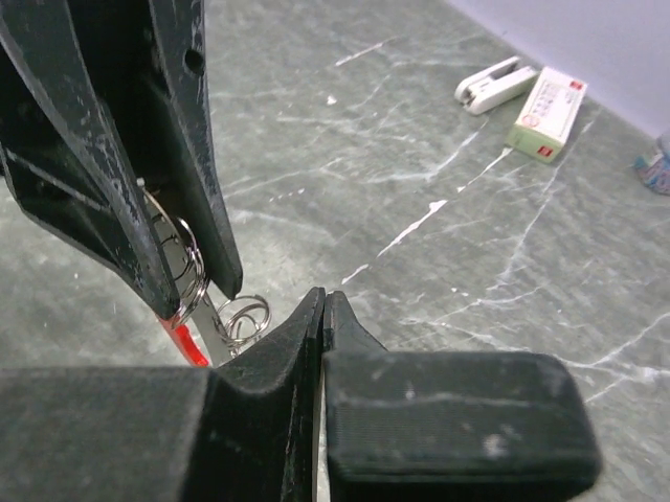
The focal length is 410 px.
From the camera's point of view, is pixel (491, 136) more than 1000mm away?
No.
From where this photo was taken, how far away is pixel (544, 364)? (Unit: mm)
35mm.
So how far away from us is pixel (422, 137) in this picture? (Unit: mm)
460mm.
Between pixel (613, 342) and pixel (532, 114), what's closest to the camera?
Pixel (613, 342).
